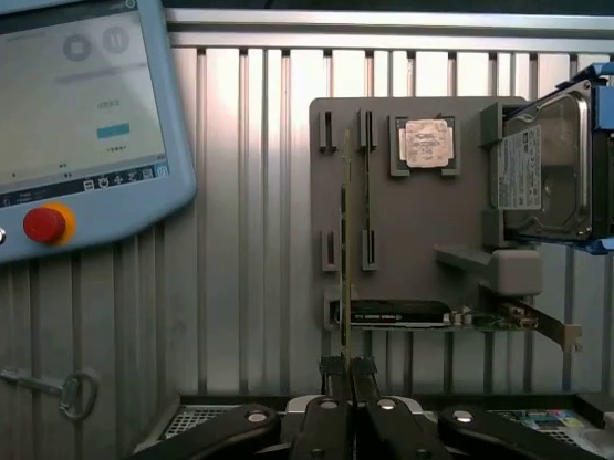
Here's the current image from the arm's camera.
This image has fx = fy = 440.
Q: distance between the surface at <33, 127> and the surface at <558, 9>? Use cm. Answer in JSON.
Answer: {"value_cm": 138.1}
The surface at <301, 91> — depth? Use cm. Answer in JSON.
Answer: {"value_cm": 41.2}
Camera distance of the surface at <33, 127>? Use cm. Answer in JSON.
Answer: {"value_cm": 38.5}
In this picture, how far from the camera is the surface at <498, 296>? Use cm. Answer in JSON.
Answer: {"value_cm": 37.9}
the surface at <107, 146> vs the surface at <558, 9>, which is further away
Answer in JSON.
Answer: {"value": "surface at <558, 9>"}
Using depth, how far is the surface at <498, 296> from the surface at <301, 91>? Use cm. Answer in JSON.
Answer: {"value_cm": 26.1}
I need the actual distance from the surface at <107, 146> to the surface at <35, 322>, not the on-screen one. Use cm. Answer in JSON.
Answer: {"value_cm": 18.6}
